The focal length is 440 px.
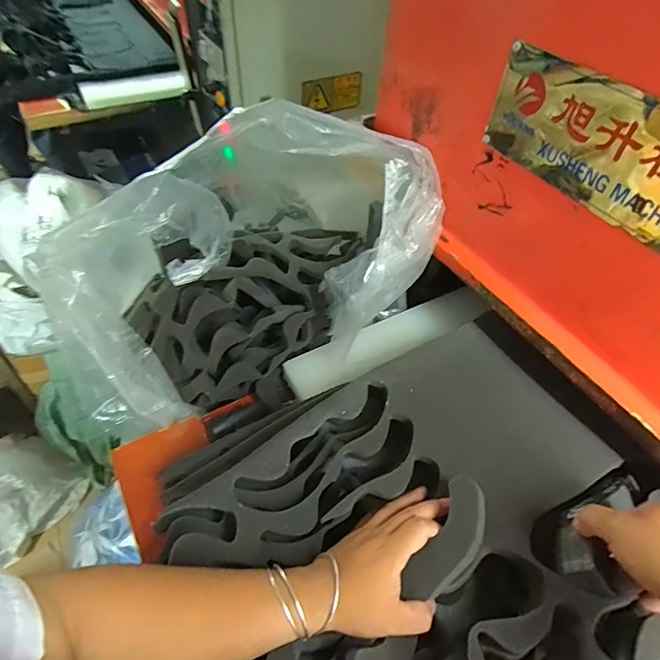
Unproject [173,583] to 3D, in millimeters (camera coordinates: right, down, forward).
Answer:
(-129, 209, 359)

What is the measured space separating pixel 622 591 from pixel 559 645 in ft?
0.23

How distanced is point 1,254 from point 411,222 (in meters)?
1.01

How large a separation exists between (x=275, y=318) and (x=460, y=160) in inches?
12.31

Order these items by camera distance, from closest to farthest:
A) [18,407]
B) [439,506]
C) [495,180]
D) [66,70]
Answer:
[439,506]
[495,180]
[66,70]
[18,407]

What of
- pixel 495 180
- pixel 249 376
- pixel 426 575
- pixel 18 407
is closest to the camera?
pixel 426 575

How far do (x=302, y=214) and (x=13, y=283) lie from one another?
28.18 inches

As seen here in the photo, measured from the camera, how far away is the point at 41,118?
1.01 m

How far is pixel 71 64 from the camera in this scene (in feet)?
3.44

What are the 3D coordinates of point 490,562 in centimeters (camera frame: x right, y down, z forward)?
(15.3, 22.1, 41.6)

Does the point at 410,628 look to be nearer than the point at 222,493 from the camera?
Yes

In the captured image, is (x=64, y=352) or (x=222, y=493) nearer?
(x=222, y=493)

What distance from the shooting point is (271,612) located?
363 millimetres

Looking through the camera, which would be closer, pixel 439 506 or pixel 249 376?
pixel 439 506

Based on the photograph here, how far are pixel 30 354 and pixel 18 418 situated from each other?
1.271 ft

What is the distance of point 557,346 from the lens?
0.50 metres

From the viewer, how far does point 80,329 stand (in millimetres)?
483

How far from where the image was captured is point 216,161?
61.9cm

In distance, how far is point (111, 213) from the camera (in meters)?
0.48

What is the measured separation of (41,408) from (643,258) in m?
1.31

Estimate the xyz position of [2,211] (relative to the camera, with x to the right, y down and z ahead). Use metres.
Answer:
(-0.798, -0.289, 1.062)

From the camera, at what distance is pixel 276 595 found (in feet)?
1.23

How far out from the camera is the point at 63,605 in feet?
1.05
